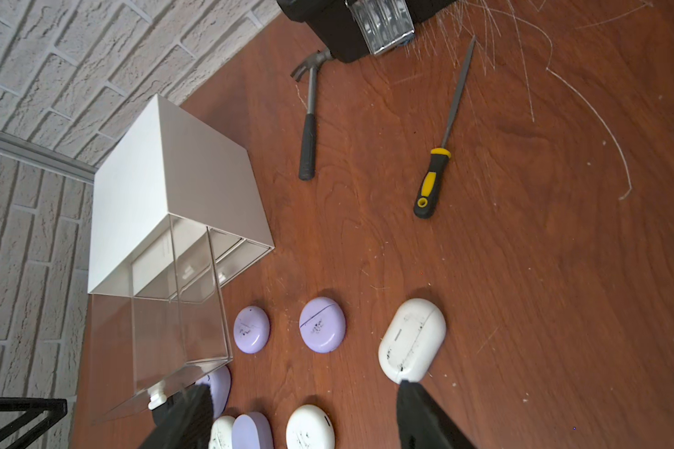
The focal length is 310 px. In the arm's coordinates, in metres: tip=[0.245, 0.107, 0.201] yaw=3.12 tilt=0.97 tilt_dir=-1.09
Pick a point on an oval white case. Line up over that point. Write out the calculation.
Oval white case: at (413, 338)
Where the gripper would land: (448, 369)
Gap right in the picture ≈ -0.017 m
Gap up in the picture ≈ 0.022 m
Picture right, in the arm's axes = (cos(yaw), sin(yaw)) = (cos(3.12), sin(3.12)) = (-1.000, 0.022)
Picture up, in the arm's axes = (-sin(yaw), cos(yaw)) = (-0.022, -1.000)
Move = gap right * picture right + gap up * picture up = -0.017 * (-1.000, 0.022) + 0.022 * (-0.022, -1.000) = (0.017, -0.022) m
Target = tip + move = (0.245, 0.107) + (0.017, -0.022) = (0.262, 0.085) m
Length of the move = sqrt(0.017^2 + (-0.022)^2) = 0.028 m
Lined up before moving (within 0.02 m)? 0.028 >= 0.02, so no
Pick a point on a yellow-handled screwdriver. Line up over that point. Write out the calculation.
Yellow-handled screwdriver: at (431, 185)
Where the gripper would land: (448, 369)
Gap right in the picture ≈ 0.009 m (measured parallel to the ground, though from here the point appears left of the landing spot)
Gap up in the picture ≈ 0.143 m
Picture right, in the arm's axes = (cos(yaw), sin(yaw)) = (cos(3.12), sin(3.12)) = (-1.000, 0.022)
Picture up, in the arm's axes = (-sin(yaw), cos(yaw)) = (-0.022, -1.000)
Move = gap right * picture right + gap up * picture up = 0.009 * (-1.000, 0.022) + 0.143 * (-0.022, -1.000) = (-0.012, -0.143) m
Target = tip + move = (0.245, 0.107) + (-0.012, -0.143) = (0.233, -0.036) m
Length of the move = sqrt((-0.012)^2 + (-0.143)^2) = 0.144 m
Lined up before moving (within 0.02 m)? 0.144 >= 0.02, so no
